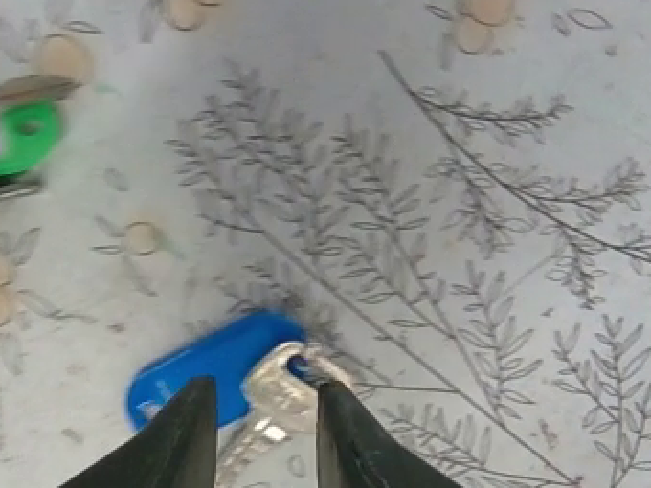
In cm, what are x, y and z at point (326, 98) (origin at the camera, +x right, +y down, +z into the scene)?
(0.0, -3.2, 17.0)

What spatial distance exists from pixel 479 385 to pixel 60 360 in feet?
0.338

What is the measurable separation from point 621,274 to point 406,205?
53 millimetres

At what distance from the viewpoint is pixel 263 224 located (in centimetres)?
17.5

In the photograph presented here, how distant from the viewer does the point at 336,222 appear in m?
0.175

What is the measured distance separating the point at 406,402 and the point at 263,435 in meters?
0.037

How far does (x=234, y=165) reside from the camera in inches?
6.76

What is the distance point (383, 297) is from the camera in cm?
17.9

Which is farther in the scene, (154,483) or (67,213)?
(67,213)

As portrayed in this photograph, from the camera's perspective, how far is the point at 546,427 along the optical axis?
18.7 centimetres

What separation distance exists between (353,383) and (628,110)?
8.8 centimetres

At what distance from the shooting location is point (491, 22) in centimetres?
16.9

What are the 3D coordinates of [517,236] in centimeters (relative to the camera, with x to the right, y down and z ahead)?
(4.4, -0.1, 17.8)

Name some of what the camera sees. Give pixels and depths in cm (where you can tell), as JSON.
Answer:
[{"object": "blue tag", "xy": [209, 368]}, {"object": "silver key", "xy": [282, 381], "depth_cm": 18.1}]

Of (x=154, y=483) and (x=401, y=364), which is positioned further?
(x=401, y=364)

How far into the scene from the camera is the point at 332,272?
17.7cm

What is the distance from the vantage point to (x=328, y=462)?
4.83 inches
